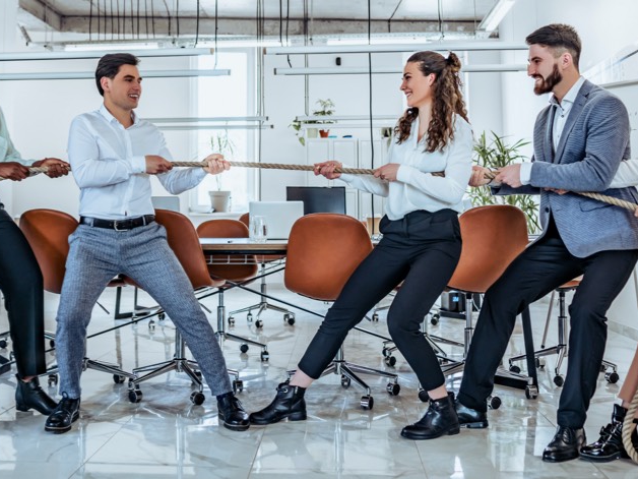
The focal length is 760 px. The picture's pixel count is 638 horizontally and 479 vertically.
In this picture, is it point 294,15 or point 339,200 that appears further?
point 294,15

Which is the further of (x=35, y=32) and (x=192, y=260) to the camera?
(x=35, y=32)

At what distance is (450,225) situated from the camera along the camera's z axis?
9.88ft

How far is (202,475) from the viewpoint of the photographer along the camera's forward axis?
252 centimetres

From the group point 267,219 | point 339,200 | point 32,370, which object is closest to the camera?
point 32,370

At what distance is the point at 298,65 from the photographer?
37.8 ft

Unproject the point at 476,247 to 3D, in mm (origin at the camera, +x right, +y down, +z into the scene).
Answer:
(794, 41, 3884)

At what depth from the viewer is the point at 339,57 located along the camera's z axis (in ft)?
35.0

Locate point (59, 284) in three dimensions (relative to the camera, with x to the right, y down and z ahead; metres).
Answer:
(-1.32, 0.23, 3.79)

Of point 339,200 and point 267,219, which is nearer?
point 267,219

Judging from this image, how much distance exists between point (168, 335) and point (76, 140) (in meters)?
3.00

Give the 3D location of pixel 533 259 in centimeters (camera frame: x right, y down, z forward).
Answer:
(82, 8, 297)

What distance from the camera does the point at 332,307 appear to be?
10.2ft

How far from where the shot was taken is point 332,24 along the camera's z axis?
37.1 feet

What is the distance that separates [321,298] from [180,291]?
0.93 metres

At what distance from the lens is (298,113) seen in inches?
431

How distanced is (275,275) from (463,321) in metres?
3.86

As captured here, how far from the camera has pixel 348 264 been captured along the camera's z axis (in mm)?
3762

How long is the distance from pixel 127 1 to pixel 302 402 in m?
8.59

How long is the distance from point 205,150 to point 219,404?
7.98 m

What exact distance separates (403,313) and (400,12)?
8.93 metres

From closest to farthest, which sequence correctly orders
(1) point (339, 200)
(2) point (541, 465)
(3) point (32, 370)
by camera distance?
(2) point (541, 465), (3) point (32, 370), (1) point (339, 200)

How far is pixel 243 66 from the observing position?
11.2 metres
